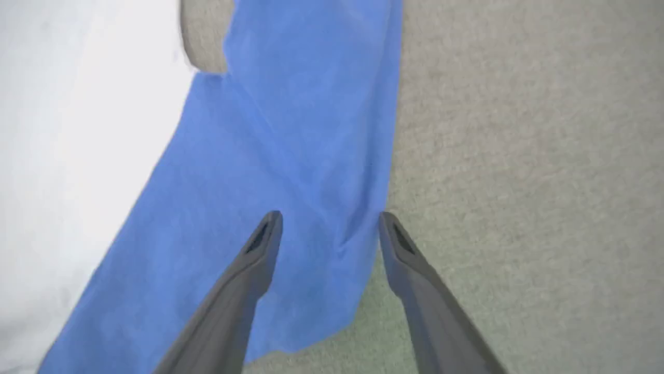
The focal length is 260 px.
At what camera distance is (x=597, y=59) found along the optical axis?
12.4 cm

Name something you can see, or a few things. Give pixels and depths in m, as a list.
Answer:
- garment (290, 130): 0.119 m

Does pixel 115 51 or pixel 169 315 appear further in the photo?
pixel 115 51

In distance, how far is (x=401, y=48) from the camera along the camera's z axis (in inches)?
5.21

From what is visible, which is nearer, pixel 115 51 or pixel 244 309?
pixel 244 309

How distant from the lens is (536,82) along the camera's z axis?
12.3 cm

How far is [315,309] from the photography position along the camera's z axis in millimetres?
112

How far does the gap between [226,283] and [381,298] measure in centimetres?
7.0

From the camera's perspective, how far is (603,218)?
4.36 inches

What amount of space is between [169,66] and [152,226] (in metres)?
0.091

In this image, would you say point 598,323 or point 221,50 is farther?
point 221,50

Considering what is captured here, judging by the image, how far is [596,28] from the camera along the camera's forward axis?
0.420 ft

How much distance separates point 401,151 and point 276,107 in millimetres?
63

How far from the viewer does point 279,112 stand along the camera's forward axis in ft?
0.398

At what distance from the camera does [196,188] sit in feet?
0.404

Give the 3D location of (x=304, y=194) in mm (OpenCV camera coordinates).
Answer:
(-12, 4, 117)

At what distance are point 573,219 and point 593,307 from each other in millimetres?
39

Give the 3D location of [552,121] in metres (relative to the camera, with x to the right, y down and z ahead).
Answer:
(0.107, -0.031, 0.119)
